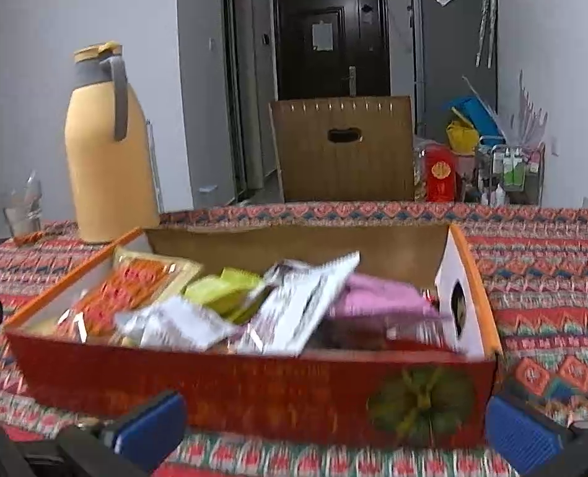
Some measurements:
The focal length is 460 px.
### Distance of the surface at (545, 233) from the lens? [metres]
About 0.574 metres

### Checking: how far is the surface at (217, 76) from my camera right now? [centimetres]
About 330.4 centimetres

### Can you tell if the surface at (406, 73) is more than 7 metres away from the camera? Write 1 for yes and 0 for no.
0

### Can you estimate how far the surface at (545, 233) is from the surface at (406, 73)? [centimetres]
About 438.4 centimetres

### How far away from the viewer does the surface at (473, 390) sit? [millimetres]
About 216 millimetres

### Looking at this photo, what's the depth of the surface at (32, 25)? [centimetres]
About 273.2 centimetres

